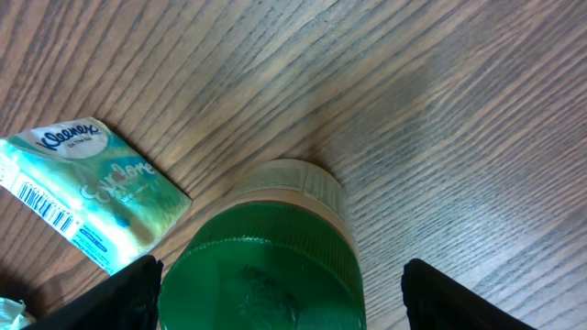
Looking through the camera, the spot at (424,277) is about 8cm away.
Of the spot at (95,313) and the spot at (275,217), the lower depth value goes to the spot at (95,313).
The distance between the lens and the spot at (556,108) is 14cm.
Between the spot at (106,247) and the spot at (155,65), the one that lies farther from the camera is the spot at (155,65).
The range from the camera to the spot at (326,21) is 14cm.
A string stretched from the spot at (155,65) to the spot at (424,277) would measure 16cm.
